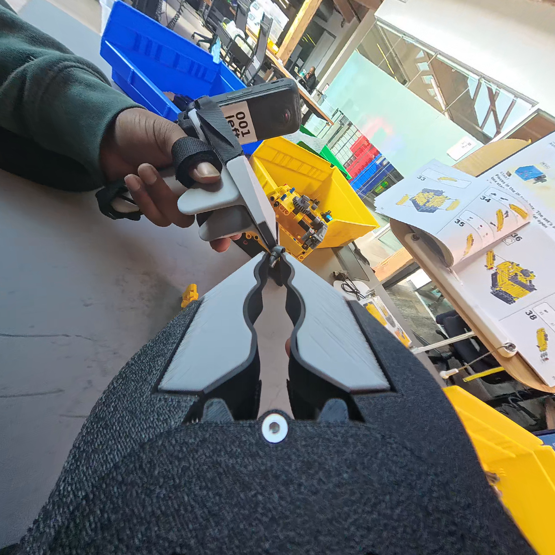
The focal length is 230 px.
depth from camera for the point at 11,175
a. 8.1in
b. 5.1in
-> a
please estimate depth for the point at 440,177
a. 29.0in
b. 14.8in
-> b
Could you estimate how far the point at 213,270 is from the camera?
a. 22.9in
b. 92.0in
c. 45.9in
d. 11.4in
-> d
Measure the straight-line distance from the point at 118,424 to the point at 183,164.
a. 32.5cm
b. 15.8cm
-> b
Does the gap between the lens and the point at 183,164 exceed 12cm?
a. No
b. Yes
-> b
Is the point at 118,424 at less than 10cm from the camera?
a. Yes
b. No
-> a
